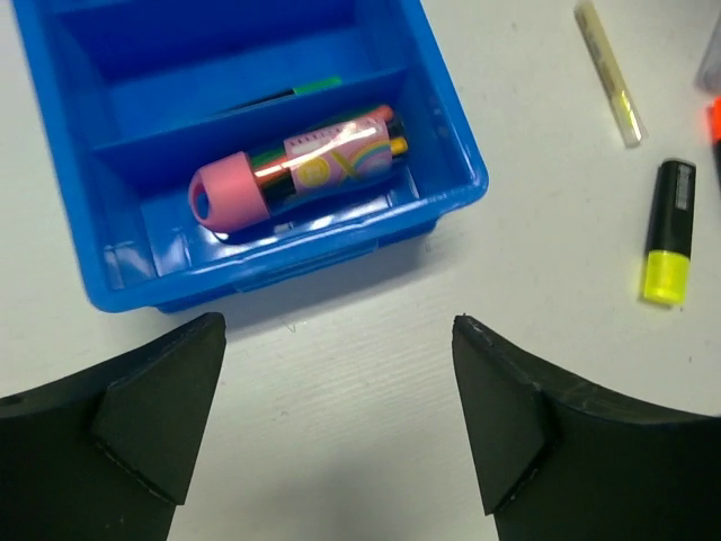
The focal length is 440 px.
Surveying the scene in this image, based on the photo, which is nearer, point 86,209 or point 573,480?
point 573,480

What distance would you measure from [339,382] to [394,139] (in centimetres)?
15.5

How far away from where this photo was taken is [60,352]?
0.271 metres

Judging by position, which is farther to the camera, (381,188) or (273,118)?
(381,188)

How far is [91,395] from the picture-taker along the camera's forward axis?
0.259 feet

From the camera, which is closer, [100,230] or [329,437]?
[100,230]

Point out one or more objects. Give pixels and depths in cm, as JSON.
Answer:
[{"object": "yellow highlighter", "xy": [668, 231], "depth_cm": 30.3}, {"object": "fat pink-purple marker", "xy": [299, 163], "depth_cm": 25.4}]

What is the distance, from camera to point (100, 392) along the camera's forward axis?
8.1 centimetres

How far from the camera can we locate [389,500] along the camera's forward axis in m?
0.275

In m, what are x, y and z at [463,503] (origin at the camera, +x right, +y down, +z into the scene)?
(0.071, 0.145, 0.279)

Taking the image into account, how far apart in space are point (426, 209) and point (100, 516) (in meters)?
0.176

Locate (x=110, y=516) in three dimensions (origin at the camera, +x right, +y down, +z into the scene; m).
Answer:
(-0.046, 0.046, 0.083)

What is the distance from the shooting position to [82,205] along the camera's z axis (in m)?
0.204

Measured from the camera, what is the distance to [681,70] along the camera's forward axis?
34.0 centimetres

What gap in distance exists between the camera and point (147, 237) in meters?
0.280

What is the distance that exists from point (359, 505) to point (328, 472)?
28 millimetres

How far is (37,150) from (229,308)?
165 mm

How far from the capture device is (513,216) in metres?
0.310
